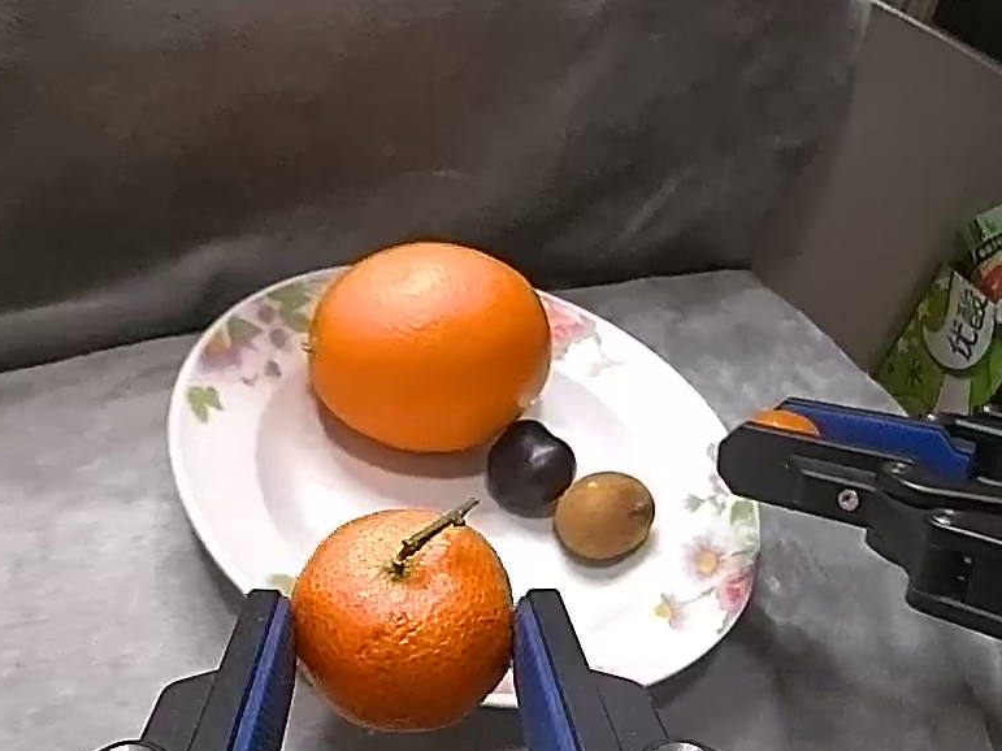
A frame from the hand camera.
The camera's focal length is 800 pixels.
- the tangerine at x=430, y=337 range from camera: 22.3 centimetres.
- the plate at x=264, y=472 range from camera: 22.3 centimetres.
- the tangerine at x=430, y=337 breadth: 7.2 centimetres.
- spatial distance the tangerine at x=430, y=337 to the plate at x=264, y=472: 6.0 centimetres.
